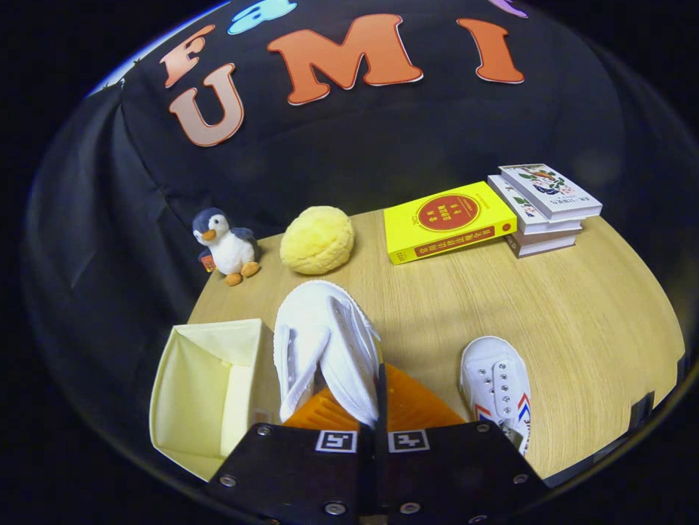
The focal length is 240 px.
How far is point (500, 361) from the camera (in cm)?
25.0
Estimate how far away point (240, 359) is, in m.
0.311
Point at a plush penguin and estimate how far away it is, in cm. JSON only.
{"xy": [227, 246], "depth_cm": 51.7}
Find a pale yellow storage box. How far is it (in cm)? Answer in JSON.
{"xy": [205, 387], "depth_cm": 27.3}
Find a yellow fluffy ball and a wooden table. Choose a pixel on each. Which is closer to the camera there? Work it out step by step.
Yellow fluffy ball: at (318, 239), depth ≈ 44.7 cm
Wooden table: at (558, 324), depth ≈ 28.9 cm
Compare the depths: 28.9 < 44.7
Closer: wooden table
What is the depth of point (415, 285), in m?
0.426
